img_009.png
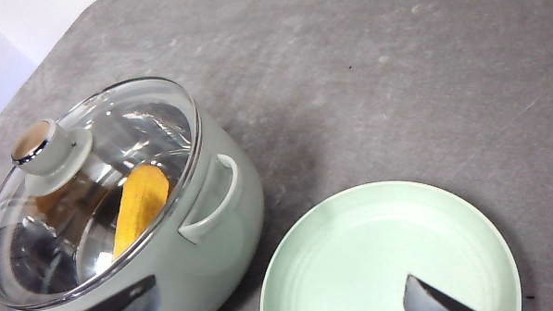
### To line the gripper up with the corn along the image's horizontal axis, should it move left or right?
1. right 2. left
2. left

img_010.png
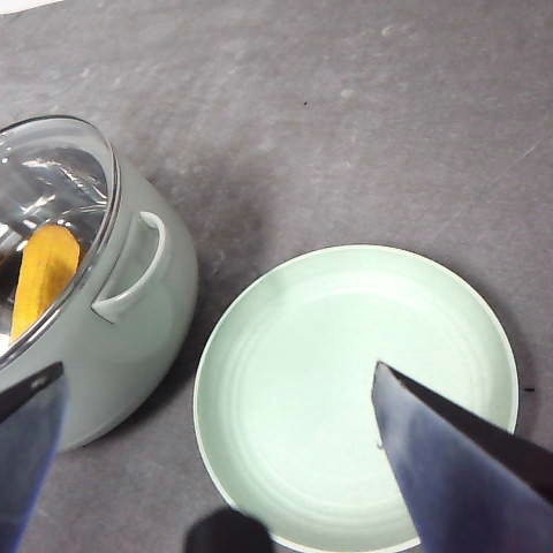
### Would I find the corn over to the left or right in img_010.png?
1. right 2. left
2. left

